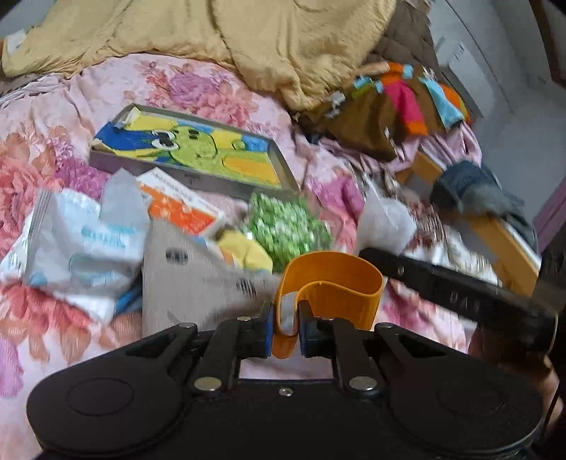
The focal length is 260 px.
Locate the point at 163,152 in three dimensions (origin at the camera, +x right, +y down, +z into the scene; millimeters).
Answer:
(-218, -164, 419)

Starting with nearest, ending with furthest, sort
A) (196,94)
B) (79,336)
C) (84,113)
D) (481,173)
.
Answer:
(79,336), (84,113), (481,173), (196,94)

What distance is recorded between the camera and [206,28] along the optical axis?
58.2 centimetres

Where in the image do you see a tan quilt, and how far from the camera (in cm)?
(290, 39), 74.3 cm

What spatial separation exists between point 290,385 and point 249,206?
1.031ft

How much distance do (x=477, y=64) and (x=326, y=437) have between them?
1.999m

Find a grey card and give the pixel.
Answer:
[187, 279]

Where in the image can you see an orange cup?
(332,282)

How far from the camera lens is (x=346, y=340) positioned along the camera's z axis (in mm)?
85

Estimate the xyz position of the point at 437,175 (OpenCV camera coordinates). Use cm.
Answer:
(38.0, -17.3, 57.2)

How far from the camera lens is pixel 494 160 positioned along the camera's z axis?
1678mm

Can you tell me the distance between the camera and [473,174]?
1.544 feet

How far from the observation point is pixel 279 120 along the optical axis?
71.1cm

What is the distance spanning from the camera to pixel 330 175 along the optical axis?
0.559 metres

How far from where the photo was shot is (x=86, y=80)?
0.396 meters

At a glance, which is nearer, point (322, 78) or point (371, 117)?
point (371, 117)

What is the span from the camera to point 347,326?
0.098 metres

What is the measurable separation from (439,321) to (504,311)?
0.257 metres

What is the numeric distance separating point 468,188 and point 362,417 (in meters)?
0.576

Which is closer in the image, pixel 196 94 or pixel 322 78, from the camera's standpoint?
pixel 196 94
